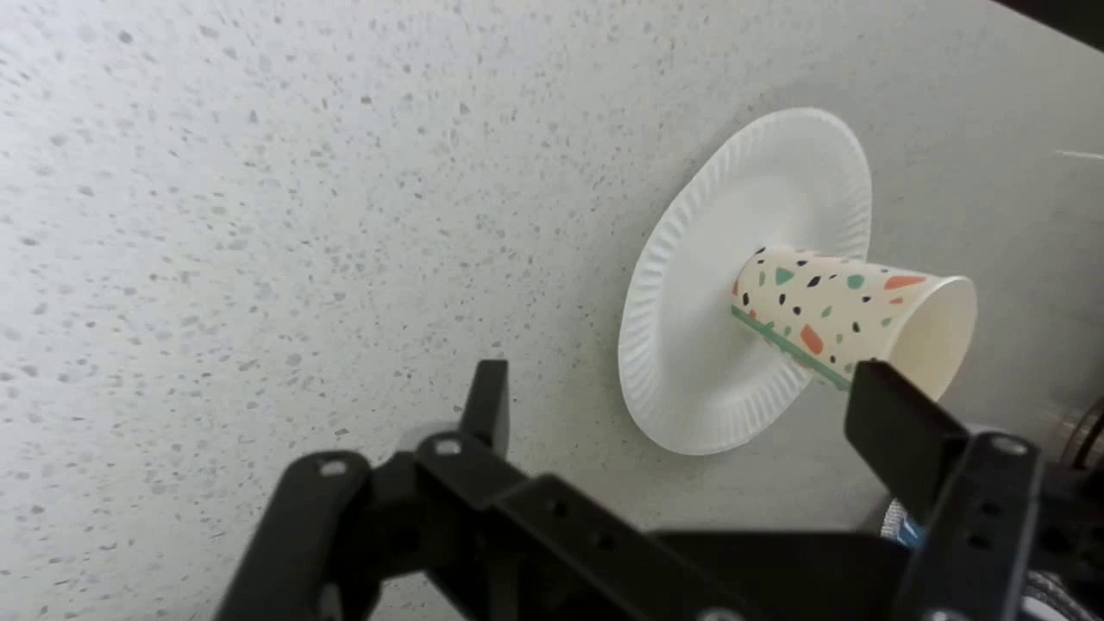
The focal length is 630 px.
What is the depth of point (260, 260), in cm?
23.7
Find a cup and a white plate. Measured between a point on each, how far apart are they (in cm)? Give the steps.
Cup: pixel (819, 310), depth ≈ 33.9 cm
White plate: pixel (694, 336), depth ≈ 39.8 cm
Gap in the image plane ≈ 5.7 cm
Depth gap = 39.8 − 33.9 = 5.9 cm
Straight-line distance = √(gap in the image plane² + depth gap²) = √(5.7² + 5.9²) = 8.2 cm
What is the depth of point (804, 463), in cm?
53.8
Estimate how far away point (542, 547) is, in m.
0.083
